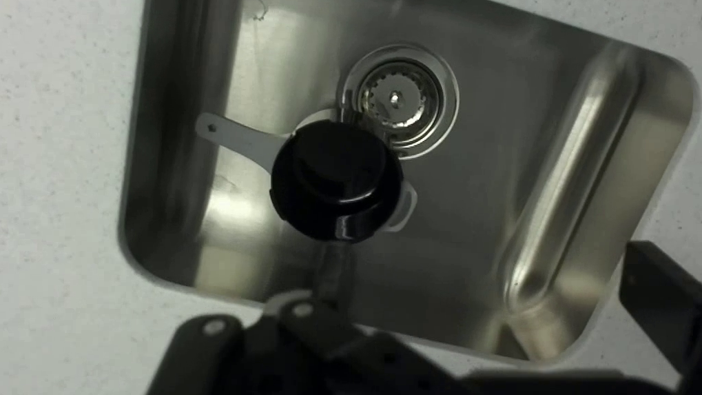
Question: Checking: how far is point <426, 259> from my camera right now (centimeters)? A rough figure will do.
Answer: I'd say 56 cm.

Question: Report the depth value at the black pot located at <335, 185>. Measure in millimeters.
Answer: Around 459 mm.

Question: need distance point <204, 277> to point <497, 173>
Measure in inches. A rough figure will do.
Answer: Looks like 12 in.

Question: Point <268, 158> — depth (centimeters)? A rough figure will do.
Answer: Point <268, 158> sits about 45 cm away.

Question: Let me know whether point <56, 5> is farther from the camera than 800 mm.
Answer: No

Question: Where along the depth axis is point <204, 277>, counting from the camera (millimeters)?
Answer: Approximately 446 mm.

